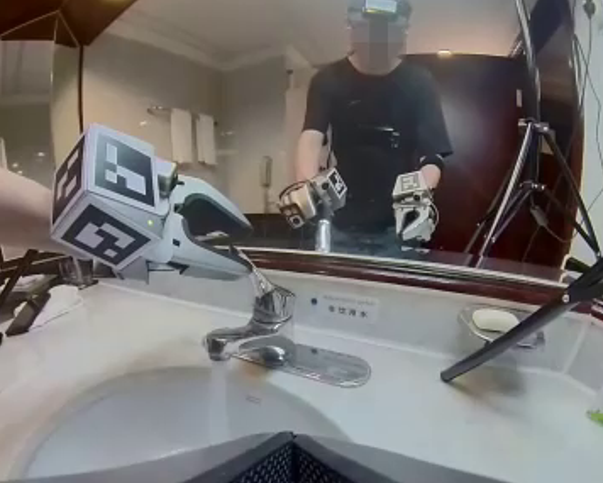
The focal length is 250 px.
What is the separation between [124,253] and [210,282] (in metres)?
0.331

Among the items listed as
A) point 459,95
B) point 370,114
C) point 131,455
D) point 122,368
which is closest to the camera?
point 131,455

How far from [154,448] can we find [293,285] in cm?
30.4

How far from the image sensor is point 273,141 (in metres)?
1.924

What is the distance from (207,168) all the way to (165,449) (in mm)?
1901

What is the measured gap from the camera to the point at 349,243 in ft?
3.410

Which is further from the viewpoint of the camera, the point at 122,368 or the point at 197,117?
the point at 197,117

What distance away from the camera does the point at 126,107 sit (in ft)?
4.251

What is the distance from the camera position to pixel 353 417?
0.230 m

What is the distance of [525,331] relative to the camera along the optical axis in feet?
0.593

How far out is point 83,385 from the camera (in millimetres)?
263

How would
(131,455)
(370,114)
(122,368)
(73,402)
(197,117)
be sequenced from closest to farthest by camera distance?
(131,455)
(73,402)
(122,368)
(370,114)
(197,117)

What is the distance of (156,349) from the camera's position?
363 mm

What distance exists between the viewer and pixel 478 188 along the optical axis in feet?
4.334

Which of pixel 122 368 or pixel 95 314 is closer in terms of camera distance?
pixel 122 368

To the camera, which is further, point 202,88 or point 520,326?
point 202,88

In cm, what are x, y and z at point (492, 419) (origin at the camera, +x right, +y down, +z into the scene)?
(21.9, 18.5, 20.2)

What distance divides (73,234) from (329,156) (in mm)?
972

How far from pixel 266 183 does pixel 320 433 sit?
1904mm

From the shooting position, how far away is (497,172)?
1.284m

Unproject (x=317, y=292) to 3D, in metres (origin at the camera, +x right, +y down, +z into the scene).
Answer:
(0.026, 0.080, 0.400)

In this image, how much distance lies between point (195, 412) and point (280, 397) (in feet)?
0.357

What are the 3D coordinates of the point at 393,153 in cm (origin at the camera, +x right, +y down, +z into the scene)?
(33.5, -33.2, 92.9)
